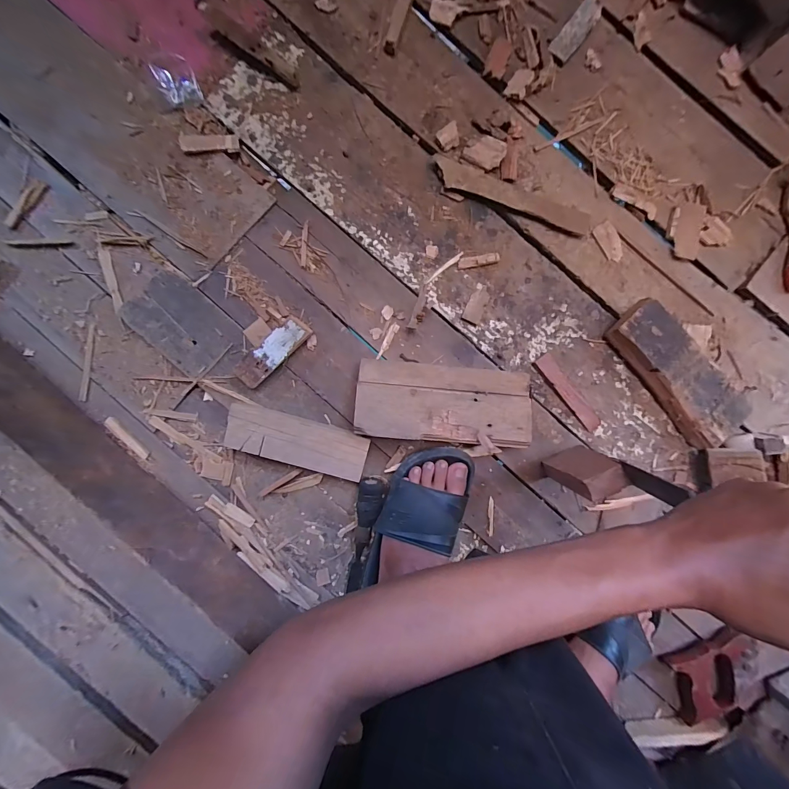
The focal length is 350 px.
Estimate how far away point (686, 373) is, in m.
0.50
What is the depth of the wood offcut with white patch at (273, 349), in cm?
51.7
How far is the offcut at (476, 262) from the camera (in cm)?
53.3
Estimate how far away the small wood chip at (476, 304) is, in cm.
53.5
